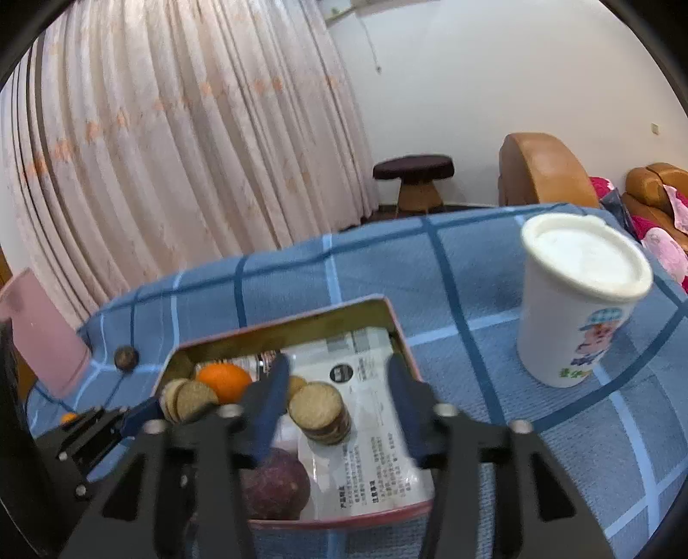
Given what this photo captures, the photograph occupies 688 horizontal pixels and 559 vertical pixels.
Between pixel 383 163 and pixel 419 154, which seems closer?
pixel 383 163

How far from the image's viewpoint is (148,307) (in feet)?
1.00

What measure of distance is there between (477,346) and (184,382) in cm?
21.3

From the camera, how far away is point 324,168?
179.2cm

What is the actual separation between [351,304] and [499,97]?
7.508ft

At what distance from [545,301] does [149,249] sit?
4.093 ft

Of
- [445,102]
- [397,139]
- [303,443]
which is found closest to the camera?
[303,443]

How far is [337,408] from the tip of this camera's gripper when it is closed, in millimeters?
34

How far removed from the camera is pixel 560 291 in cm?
9.9

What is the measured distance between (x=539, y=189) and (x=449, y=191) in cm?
156.3

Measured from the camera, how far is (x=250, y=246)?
1.39 m

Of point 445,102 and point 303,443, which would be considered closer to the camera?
point 303,443

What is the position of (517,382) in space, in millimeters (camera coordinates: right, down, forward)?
(131, 63, 149)

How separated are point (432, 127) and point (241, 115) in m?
1.57

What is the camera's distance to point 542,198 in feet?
2.19

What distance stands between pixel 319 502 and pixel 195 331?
0.23 metres

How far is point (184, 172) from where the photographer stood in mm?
954

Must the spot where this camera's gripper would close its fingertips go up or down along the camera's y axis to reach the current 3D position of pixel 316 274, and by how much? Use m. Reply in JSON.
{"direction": "up", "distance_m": 0.055}

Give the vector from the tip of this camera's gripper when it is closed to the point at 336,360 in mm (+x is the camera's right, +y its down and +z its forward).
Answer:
(-1, 18, 82)

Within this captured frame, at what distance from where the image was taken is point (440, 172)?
5.248 feet

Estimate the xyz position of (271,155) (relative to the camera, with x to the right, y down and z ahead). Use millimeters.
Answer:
(-374, -808, 1349)

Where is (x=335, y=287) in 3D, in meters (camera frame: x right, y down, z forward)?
(-0.001, -0.006, 0.245)

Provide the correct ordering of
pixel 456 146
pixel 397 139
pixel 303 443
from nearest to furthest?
pixel 303 443, pixel 456 146, pixel 397 139

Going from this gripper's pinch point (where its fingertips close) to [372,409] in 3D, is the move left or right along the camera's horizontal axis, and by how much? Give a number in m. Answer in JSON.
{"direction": "right", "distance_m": 0.024}

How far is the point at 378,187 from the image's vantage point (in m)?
2.36

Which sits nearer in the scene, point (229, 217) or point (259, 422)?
point (259, 422)

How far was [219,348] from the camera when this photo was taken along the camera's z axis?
21.6 centimetres
